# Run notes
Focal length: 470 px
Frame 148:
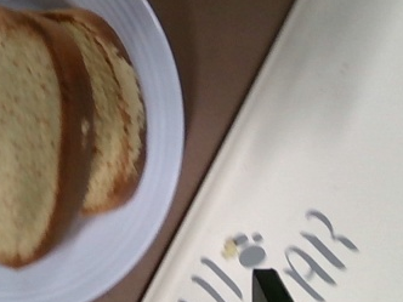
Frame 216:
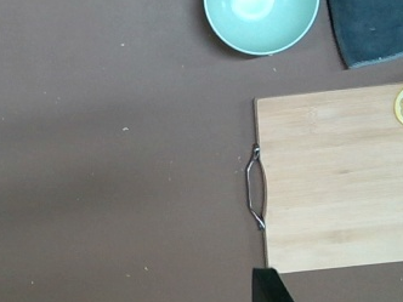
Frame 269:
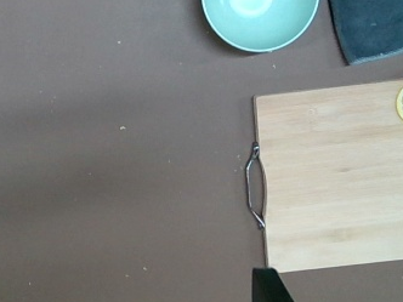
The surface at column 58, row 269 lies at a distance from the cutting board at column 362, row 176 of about 415mm.
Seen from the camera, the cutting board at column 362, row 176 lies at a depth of 634mm.
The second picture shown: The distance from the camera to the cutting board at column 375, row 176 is 645mm.
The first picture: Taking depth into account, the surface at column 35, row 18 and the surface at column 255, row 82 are 113mm apart.
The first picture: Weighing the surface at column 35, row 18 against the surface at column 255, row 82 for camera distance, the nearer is the surface at column 35, row 18.
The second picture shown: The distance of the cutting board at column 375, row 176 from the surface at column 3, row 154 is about 486mm.
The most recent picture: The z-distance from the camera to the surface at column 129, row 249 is 629mm.
